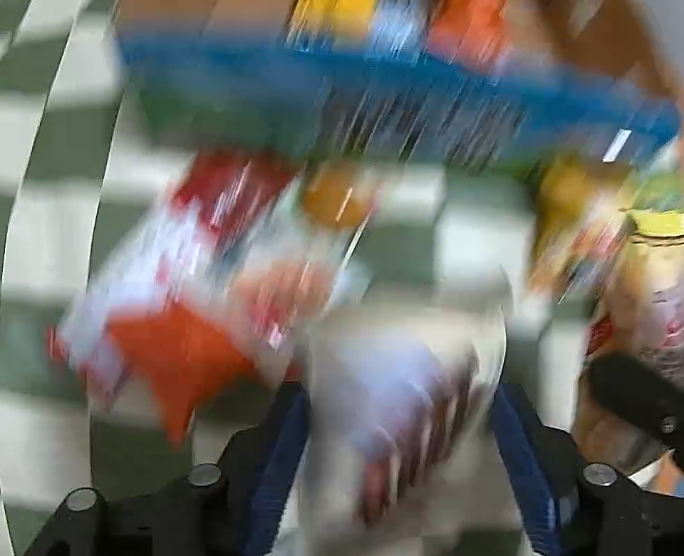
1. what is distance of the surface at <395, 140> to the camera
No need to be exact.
I'd estimate 27 centimeters.
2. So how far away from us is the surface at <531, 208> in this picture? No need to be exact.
About 32 centimeters from the camera.
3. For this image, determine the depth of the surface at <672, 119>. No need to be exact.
Depth: 21 centimeters.
